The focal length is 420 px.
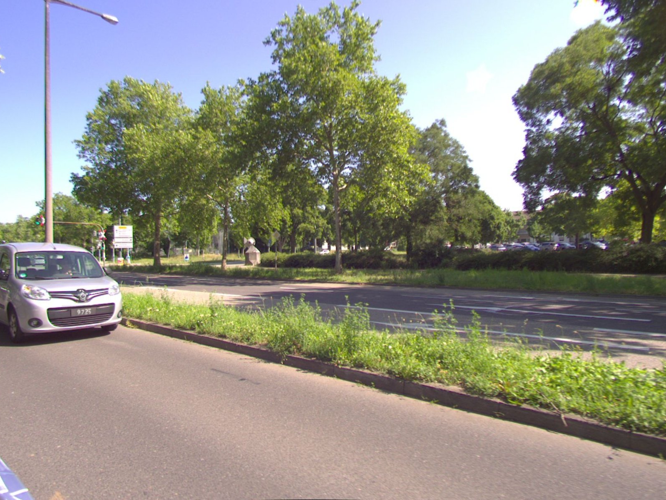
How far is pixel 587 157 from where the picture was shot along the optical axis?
22321 millimetres

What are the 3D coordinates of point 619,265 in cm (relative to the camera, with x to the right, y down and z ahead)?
(1474, 78, 2208)

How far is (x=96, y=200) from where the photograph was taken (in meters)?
36.3

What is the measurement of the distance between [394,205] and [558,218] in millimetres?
50736

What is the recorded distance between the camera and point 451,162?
1216 inches

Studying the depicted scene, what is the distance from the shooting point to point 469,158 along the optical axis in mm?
32573

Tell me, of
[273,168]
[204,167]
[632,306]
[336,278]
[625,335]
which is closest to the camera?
[625,335]

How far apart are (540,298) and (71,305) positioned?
12.9m

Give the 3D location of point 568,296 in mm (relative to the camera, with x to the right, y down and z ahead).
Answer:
(7727, 1487, 14041)

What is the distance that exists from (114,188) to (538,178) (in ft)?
108

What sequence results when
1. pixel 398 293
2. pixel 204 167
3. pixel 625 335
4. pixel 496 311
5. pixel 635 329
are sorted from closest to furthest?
pixel 625 335 < pixel 635 329 < pixel 496 311 < pixel 398 293 < pixel 204 167

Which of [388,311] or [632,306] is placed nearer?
[388,311]

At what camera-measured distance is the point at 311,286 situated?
19.6 m

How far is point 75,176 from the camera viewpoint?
3917cm

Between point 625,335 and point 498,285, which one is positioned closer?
point 625,335

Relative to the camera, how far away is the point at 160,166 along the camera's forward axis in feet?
98.3

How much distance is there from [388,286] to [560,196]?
10.3 m

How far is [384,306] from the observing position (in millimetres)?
11651

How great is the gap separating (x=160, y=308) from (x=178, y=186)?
21.2 metres

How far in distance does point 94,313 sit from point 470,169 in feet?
88.5

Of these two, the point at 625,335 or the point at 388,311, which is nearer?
the point at 625,335

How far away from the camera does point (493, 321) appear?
8828mm

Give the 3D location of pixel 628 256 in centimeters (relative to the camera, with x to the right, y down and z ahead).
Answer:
(1523, 32, 2214)
